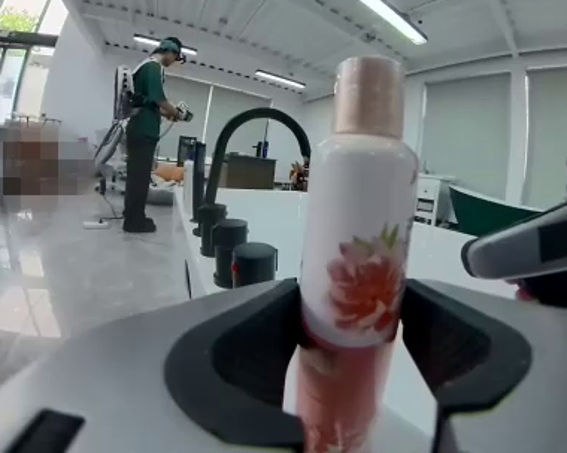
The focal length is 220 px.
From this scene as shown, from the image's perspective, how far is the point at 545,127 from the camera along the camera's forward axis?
1.613m

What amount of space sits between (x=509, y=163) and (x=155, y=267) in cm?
433.8

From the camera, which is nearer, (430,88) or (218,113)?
(430,88)

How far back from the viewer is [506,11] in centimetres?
101.4

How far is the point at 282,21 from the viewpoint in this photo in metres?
2.779

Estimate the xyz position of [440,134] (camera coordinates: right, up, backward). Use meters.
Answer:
(2.778, 1.570, -3.117)

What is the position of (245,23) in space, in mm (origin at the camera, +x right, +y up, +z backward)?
(-907, 3401, -3002)

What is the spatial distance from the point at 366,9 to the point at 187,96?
4.788 meters

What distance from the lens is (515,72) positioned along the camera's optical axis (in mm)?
1662

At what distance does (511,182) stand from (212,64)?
6.813 m

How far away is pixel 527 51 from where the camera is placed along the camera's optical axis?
137.5 cm

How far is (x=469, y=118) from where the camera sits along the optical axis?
8.530 ft

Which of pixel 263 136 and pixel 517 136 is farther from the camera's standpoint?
pixel 263 136

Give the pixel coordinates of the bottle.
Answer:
(355, 267)

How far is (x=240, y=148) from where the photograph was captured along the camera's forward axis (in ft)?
17.658

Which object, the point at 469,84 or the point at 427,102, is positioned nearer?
the point at 469,84

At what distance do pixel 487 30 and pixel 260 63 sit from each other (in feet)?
14.988

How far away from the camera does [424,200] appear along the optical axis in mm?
3030
